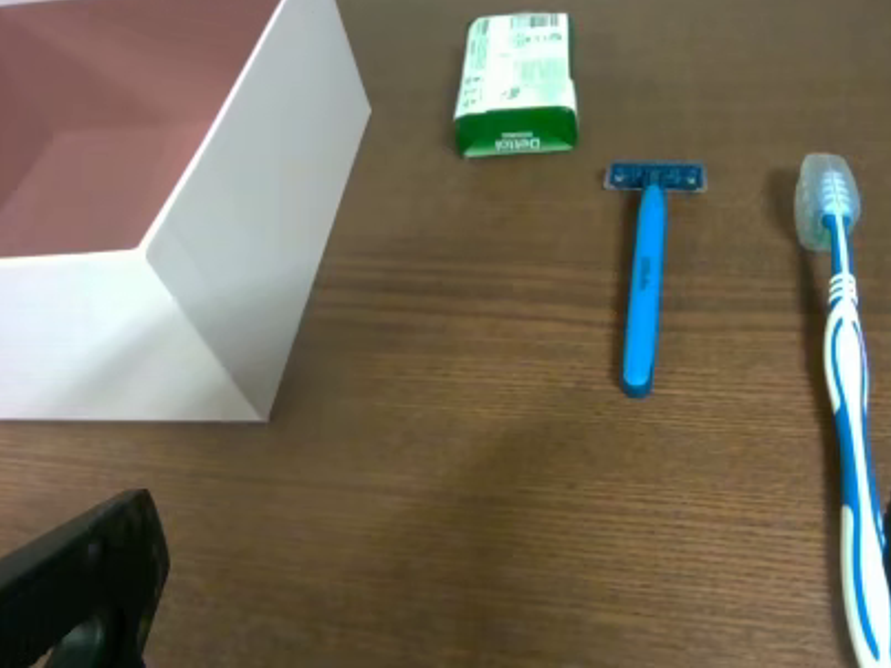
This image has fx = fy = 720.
Suppose a light puff of air blows the toothbrush near <830, 202> slightly toward the camera's left. Do the toothbrush near <830, 202> and the blue razor near <653, 178> end up closer together or further apart? Closer together
Suppose the blue razor near <653, 178> stays put and the gripper edges right from the camera's view. Does the gap between them shrink? Yes
Is the left half of the image free of the box near <82, 138>? No
